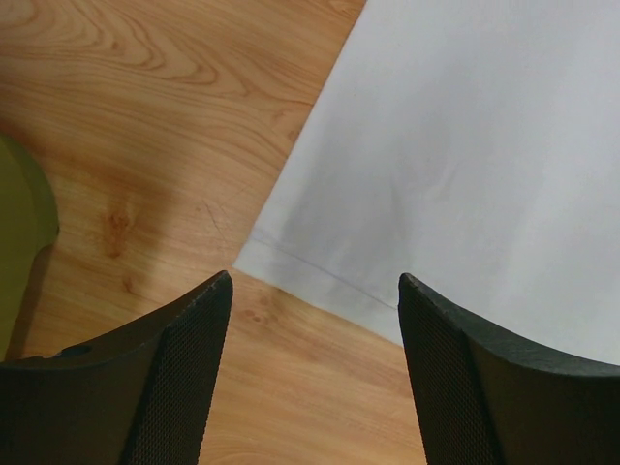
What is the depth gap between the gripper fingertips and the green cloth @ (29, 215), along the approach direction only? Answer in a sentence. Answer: Projected onto the approach axis, the distance from the fingertips to the green cloth comes to 4.2cm.
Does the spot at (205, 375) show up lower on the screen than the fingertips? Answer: Yes.
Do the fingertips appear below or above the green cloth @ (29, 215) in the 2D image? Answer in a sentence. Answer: The fingertips appear below the green cloth @ (29, 215) in the 2D image.
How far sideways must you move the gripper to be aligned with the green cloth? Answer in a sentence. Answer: The off-center distance of the green cloth from the gripper centerline is 13.7cm to the left.
